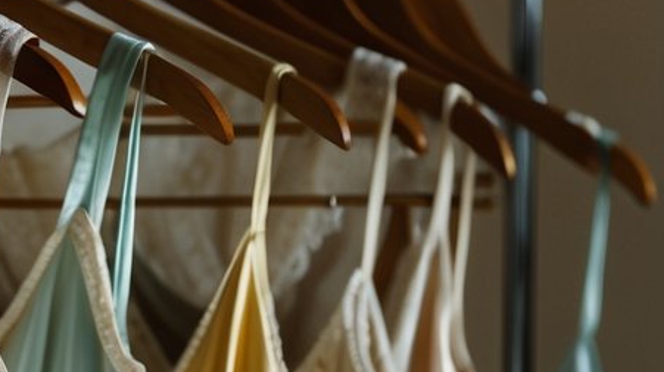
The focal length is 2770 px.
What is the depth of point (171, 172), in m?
1.516
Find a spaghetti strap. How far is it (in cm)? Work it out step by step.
Location: (105, 155)
Opposite edges: (118, 34), (122, 341)
Size in pixels = sqrt((122 - 118)^2 + (341 - 34)^2) = 307 px
True size ≈ 13.9 cm
Distance = focal length * true size / size in pixels = 2770 * 13.9 / 307 = 125.4 cm
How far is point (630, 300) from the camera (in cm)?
176.8
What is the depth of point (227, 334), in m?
1.297
